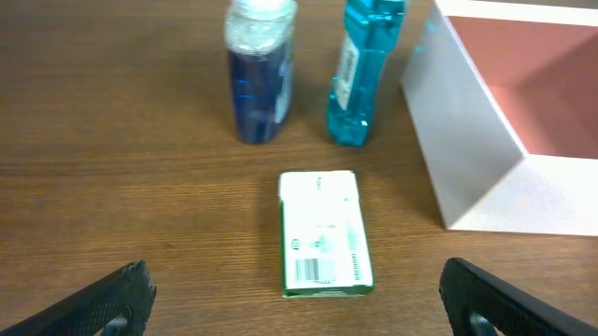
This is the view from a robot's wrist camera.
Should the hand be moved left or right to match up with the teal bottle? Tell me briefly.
My answer: right.
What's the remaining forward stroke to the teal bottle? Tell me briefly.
Around 15 cm forward.
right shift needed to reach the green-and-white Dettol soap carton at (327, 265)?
yep
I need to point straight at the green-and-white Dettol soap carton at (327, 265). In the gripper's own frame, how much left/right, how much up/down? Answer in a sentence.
You'd move 2 cm right and 6 cm down.
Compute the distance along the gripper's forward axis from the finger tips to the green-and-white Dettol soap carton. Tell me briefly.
Roughly 7 cm ahead of the tips.
